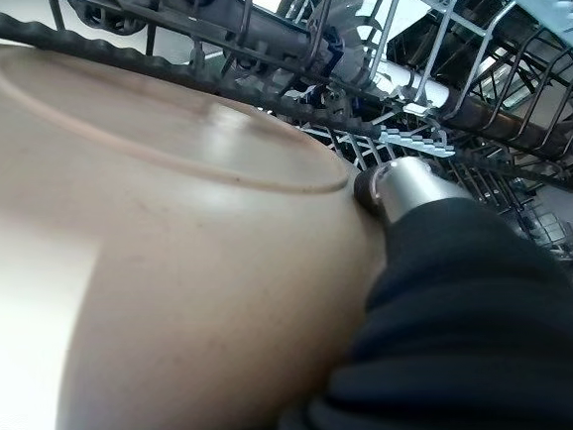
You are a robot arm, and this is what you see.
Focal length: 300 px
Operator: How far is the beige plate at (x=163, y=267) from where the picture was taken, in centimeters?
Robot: Roughly 6.0 cm.
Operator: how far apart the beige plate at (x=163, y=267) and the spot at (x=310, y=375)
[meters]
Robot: I'd say 0.040 m.
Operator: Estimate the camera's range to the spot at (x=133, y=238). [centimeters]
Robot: Somewhere near 5.9 cm.
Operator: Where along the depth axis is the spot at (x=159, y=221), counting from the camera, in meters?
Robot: It's about 0.062 m away.
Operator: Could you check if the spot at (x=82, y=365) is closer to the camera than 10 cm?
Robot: Yep
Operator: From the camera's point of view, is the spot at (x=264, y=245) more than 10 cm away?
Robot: Nope
